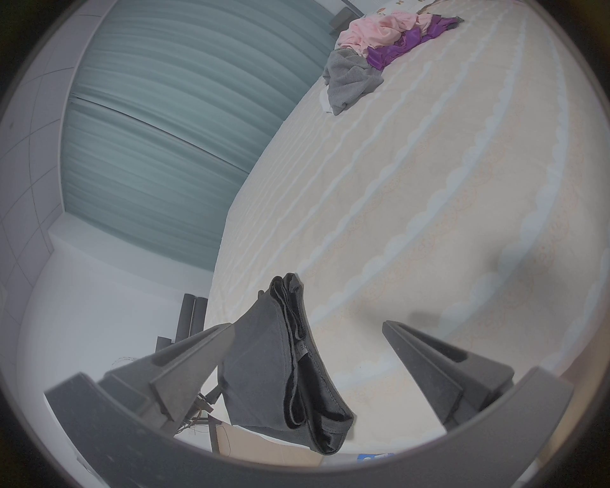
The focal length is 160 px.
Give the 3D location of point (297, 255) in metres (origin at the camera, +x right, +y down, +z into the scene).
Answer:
(-0.011, 0.018, 0.260)

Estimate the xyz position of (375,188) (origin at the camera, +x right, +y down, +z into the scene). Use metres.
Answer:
(0.084, -0.066, 0.179)

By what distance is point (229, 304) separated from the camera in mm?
463

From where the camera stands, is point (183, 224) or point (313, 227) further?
point (183, 224)

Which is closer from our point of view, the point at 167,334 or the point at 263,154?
the point at 263,154

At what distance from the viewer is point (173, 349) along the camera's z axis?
5.0cm

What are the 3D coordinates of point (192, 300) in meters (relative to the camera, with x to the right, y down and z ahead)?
(-1.522, 0.757, 1.887)

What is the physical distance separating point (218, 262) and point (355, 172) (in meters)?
0.89

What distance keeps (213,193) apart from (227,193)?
0.15 metres

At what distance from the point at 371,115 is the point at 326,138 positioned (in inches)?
4.90

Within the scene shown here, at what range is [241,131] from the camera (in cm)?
122.8

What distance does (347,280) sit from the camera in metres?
0.17

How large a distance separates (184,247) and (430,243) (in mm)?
2526

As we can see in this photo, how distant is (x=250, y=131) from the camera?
1.25 meters

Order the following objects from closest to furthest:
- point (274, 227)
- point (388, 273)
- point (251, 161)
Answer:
1. point (388, 273)
2. point (274, 227)
3. point (251, 161)

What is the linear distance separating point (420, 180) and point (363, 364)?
17.9 cm

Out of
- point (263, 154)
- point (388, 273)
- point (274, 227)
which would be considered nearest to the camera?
point (388, 273)

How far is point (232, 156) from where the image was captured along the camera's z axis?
1.36 m

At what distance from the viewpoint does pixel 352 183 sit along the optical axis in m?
0.21

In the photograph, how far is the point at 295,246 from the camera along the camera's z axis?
10.80 inches

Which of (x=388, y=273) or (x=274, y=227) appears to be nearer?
(x=388, y=273)

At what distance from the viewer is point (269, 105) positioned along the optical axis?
3.724 ft

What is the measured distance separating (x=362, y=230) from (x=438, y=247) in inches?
3.18
